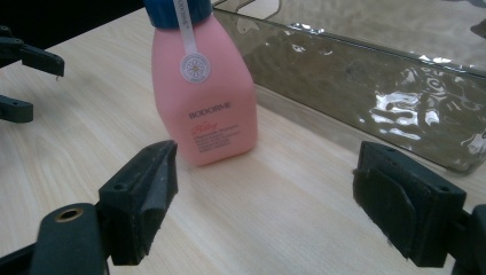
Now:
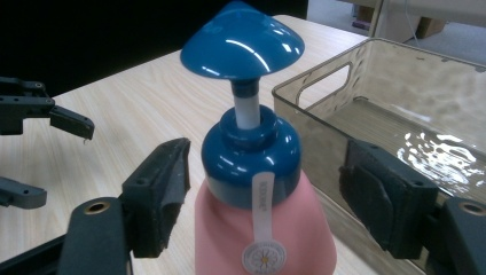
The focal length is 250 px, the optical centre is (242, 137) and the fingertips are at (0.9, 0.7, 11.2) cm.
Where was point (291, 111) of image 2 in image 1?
[230, 19]
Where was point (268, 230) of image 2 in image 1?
[194, 44]
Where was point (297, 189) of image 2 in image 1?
[209, 20]
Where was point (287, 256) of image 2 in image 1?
[210, 66]
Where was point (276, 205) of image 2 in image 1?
[195, 25]
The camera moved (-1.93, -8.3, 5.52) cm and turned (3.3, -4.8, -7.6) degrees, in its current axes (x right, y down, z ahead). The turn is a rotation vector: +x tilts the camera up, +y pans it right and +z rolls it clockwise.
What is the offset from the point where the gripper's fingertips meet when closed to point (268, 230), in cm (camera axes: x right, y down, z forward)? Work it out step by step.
In image 1: (194, 44)
Lens distortion: small
Corrected for the turn = (194, 44) rotated by (-3.3, 4.8, 7.6) degrees = (227, 57)
Shift in y = 57 - 230 = -173 px
Pixels from centre = 57 - 137 = -80 px
Depth = (focal length * move down - pixels from centre * move ahead) / shift = (250 * (-8.3) - (-80) * 5.52) / (-173) = (-2075 - (-441.6)) / (-173) = -1633.4 / (-173) = 9.4 cm
Right of the camera = (x - centre x) * depth / focal length = (268 - 242) * 9.4 / 250 = 1.0 cm
Down from the camera = (y - centre y) * depth / focal length = (230 - 137) * 9.4 / 250 = 3.5 cm
Offset = (right, down, depth) - fingertips = (1.0, 3.5, 9.4) - (0.9, 0.7, 11.2) = (0.1, 2.8, -1.8) cm
If I closed now, would that point be between the fingertips? no
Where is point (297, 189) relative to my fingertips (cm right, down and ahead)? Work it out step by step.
In image 1: (209, 20)
Lens distortion: small
Corrected for the turn = (209, 20) rotated by (-3.3, 4.8, 7.6) degrees = (245, 36)
Shift in y = 36 - 189 = -153 px
Pixels from centre = 36 - 137 = -101 px
Depth = (focal length * move down - pixels from centre * move ahead) / shift = (250 * (-8.3) - (-101) * 5.52) / (-153) = (-2075 - (-557.52)) / (-153) = -1517.48 / (-153) = 9.9 cm
Right of the camera = (x - centre x) * depth / focal length = (297 - 242) * 9.9 / 250 = 2.2 cm
Down from the camera = (y - centre y) * depth / focal length = (189 - 137) * 9.9 / 250 = 2.1 cm
Offset = (right, down, depth) - fingertips = (2.2, 2.1, 9.9) - (0.9, 0.7, 11.2) = (1.3, 1.4, -1.3) cm
If I closed now, would that point be between the fingertips? yes
